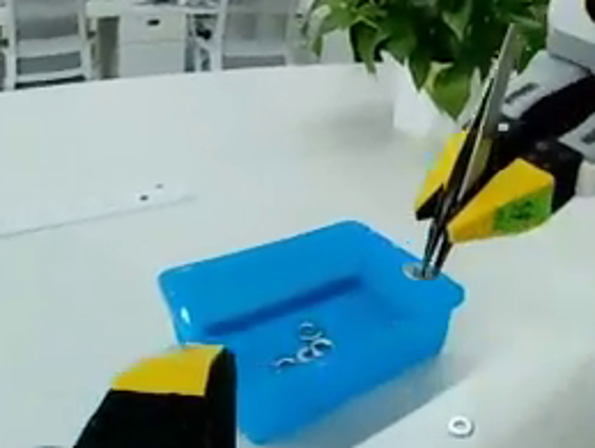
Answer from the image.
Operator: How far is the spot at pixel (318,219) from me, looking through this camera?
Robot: 49.6 cm
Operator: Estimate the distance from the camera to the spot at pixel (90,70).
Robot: 232.7 cm
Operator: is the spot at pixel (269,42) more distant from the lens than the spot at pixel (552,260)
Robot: yes
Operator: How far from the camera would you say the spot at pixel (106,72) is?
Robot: 253.4 cm
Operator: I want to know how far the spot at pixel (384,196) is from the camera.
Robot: 54.9 cm
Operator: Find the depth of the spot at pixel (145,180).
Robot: 55.3 cm
